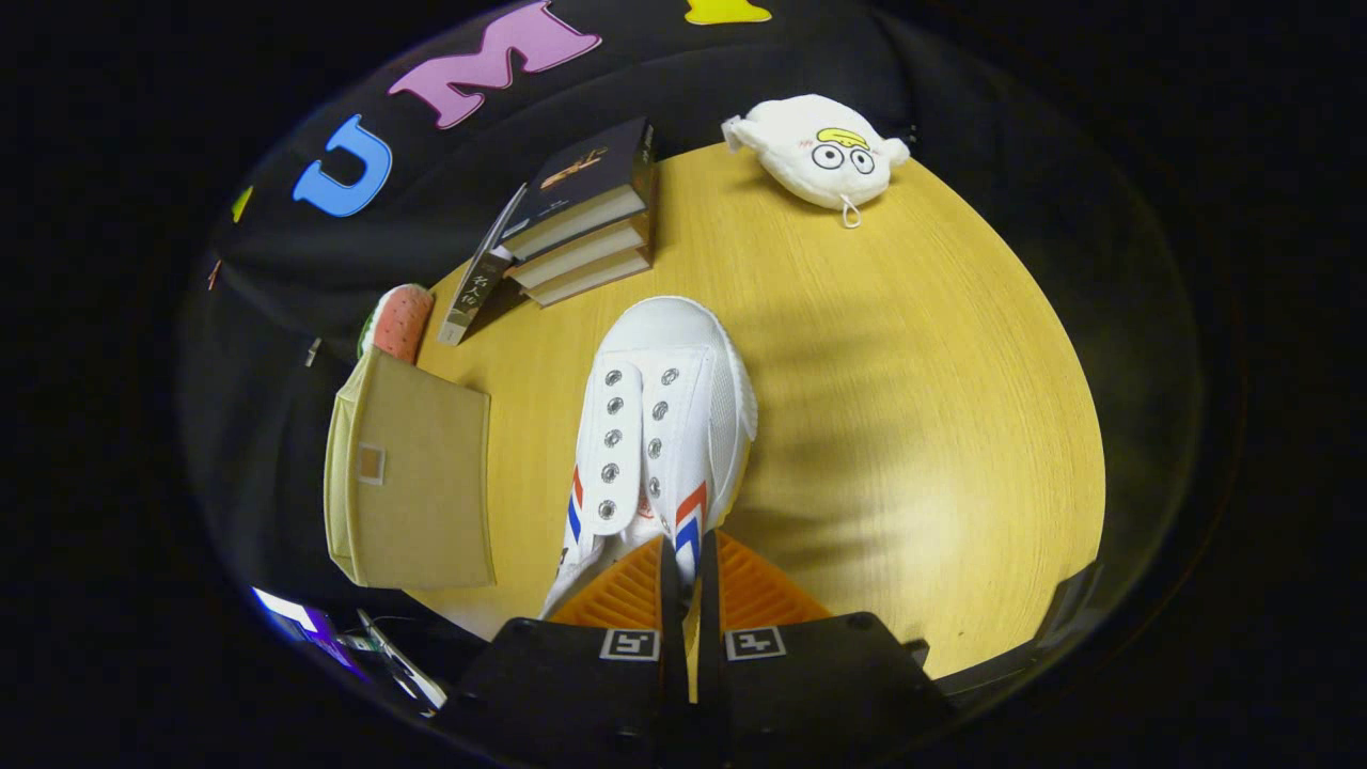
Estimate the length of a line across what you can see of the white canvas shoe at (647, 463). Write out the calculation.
True size ≈ 7.3 cm
Endpoints: (577, 450), (738, 482)
Size in the image = √((738 - 577)² + (482 - 450)²) = 164 px
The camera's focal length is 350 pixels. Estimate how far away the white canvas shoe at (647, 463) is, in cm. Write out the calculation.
Distance from the camera = focal length · true size / size in the image = 350 · 7.3 / 164 = 15.6 cm
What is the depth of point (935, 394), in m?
0.205
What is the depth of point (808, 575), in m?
0.197
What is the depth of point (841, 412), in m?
0.231
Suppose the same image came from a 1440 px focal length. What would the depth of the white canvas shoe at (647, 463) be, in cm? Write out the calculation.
Distance from the camera = focal length · true size / size in the image = 1440 · 7.3 / 164 = 64.1 cm
